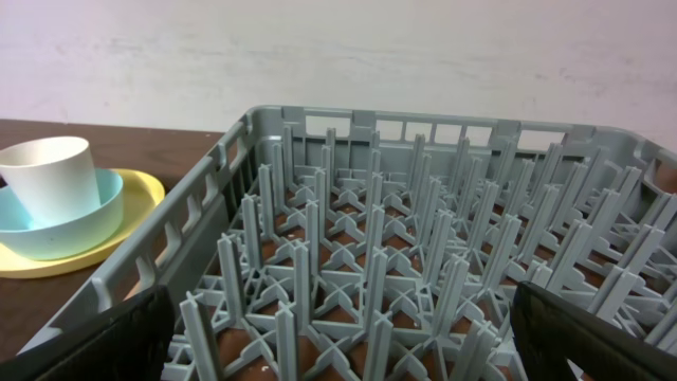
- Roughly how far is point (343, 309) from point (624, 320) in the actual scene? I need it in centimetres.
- Close to 23.8 cm.
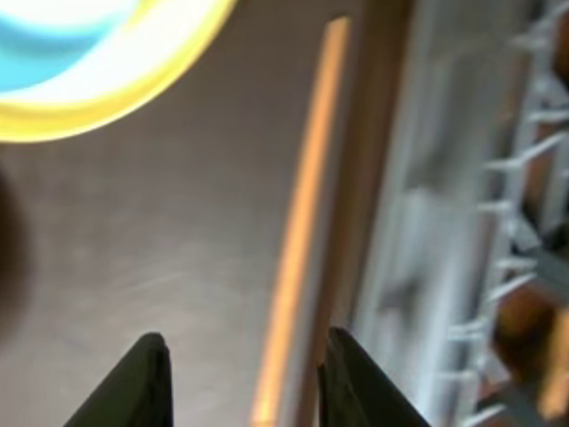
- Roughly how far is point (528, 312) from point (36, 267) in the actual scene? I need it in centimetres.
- Close to 20.3 cm.
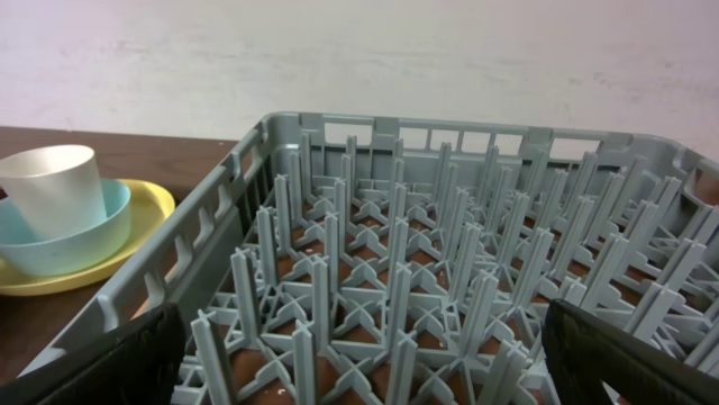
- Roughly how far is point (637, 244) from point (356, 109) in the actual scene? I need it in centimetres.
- Close to 40.6 cm.
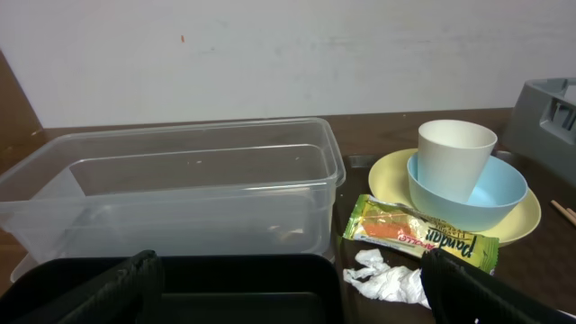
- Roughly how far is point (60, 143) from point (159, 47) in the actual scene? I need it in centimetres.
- Close to 28.7 cm.
